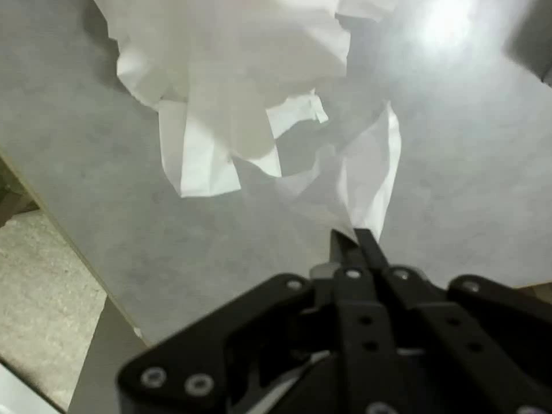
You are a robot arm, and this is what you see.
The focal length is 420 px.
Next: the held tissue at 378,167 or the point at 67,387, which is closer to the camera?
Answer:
The held tissue at 378,167
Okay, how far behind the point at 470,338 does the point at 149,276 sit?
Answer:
531 mm
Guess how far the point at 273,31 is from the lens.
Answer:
343 mm
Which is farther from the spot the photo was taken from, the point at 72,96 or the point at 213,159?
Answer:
The point at 72,96
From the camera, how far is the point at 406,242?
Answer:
578 mm
